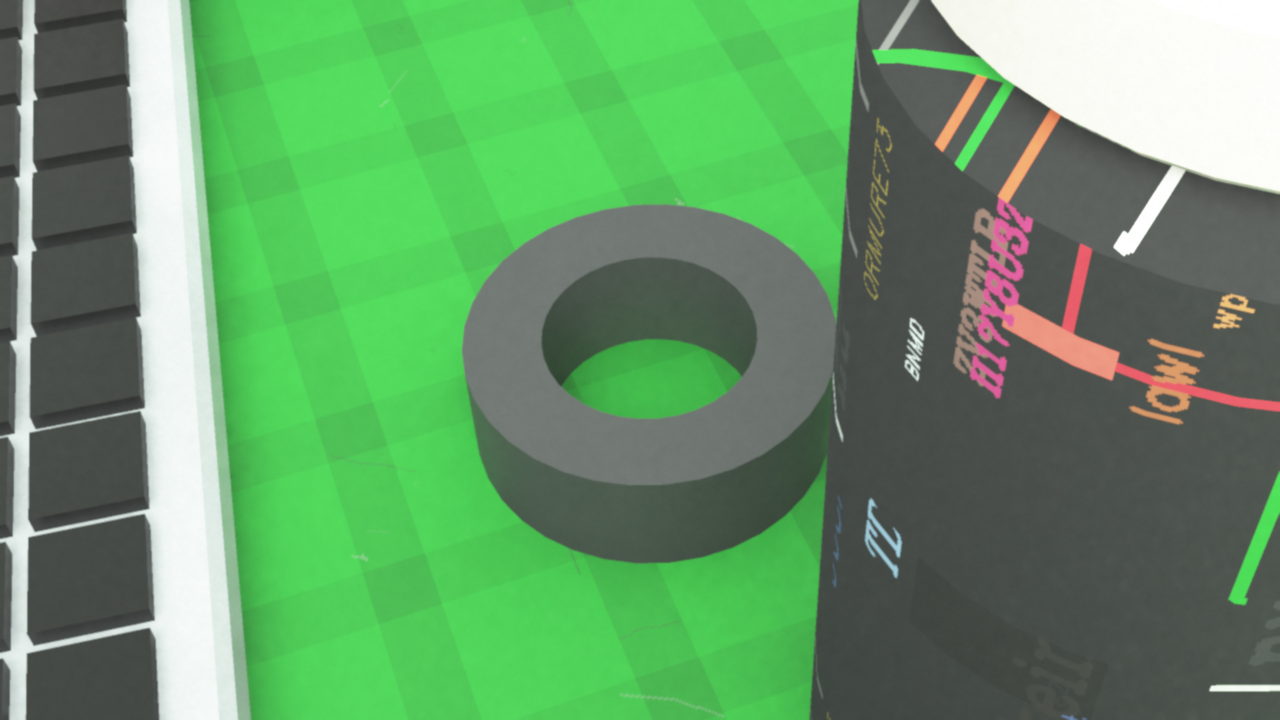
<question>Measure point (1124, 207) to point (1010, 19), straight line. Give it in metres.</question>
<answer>0.014 meters.</answer>
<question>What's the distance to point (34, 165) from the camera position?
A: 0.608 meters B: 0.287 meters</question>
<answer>B</answer>
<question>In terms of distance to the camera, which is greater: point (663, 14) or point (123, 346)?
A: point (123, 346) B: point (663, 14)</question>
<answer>B</answer>
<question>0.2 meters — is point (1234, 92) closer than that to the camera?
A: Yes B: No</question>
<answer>A</answer>
